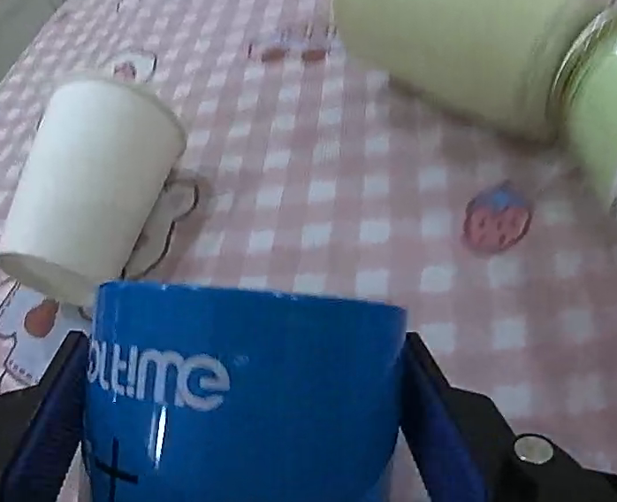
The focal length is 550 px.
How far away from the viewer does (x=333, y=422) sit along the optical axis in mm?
89

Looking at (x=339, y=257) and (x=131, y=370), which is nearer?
(x=131, y=370)

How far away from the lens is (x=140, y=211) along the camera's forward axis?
226 millimetres

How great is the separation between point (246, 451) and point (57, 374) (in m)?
0.041

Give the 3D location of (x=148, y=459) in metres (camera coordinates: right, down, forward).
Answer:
(-0.025, 0.035, 0.083)

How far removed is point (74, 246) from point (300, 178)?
102 millimetres

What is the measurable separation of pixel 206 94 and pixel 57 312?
0.151 meters

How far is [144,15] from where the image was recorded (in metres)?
0.403

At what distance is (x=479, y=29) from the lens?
18.0cm

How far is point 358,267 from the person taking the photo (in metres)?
0.205

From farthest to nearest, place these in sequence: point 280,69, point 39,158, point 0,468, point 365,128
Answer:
1. point 280,69
2. point 365,128
3. point 39,158
4. point 0,468

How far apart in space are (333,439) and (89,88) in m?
0.190

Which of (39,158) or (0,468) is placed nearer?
(0,468)

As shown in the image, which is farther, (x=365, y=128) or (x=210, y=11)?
(x=210, y=11)

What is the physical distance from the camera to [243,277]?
0.218 m

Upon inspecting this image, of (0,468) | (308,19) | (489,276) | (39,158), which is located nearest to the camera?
(0,468)

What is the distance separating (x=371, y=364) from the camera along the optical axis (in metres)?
0.095

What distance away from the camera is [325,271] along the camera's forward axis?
0.209 meters

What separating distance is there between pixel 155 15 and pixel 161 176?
0.762 feet

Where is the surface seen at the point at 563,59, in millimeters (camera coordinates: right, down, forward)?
(88, -62, 163)

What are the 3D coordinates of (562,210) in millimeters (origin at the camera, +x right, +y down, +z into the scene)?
(97, -14, 192)

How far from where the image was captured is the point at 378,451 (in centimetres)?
9.6

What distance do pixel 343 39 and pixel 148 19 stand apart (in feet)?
0.756
